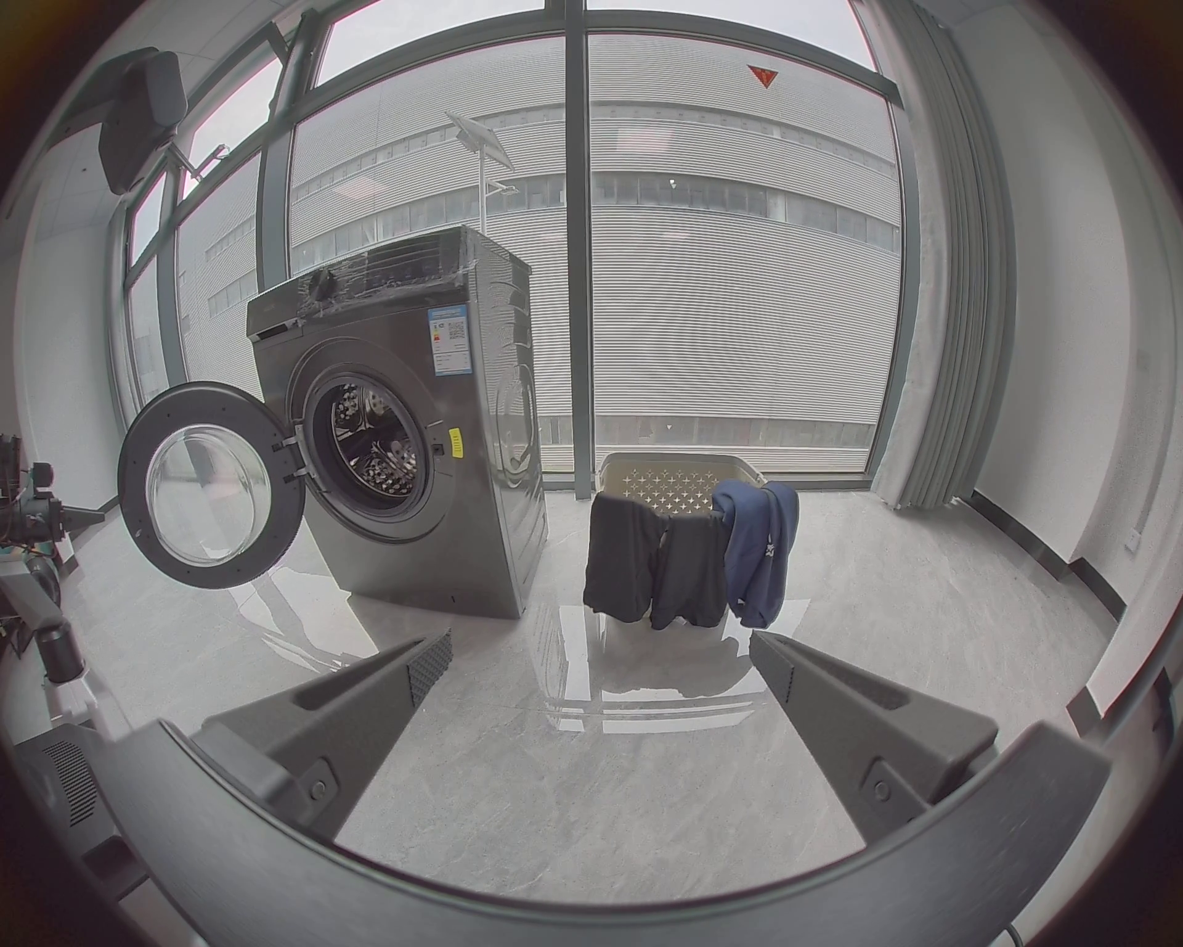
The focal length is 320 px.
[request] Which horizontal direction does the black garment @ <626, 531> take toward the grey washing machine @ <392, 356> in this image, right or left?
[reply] Left.
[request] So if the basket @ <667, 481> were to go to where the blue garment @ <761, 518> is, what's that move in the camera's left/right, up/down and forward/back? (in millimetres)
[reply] 119 mm right, 62 mm down and 285 mm back.
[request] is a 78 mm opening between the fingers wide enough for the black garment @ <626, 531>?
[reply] Nope.
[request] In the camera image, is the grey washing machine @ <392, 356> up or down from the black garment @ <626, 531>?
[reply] Up.
